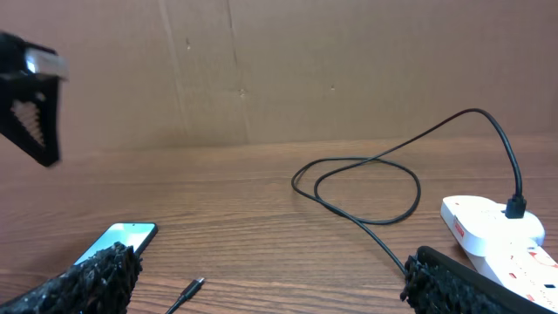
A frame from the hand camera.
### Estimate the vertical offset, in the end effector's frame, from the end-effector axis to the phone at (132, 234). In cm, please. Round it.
down 19 cm

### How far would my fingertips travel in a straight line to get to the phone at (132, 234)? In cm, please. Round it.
36 cm

